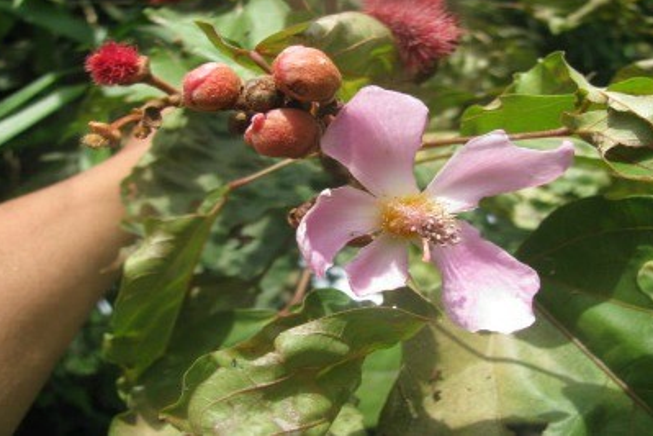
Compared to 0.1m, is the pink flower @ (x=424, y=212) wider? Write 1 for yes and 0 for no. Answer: 0
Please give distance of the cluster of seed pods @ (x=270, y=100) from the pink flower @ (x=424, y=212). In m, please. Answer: 0.037
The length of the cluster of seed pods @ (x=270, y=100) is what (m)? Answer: 0.028
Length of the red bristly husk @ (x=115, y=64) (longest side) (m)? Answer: 0.012
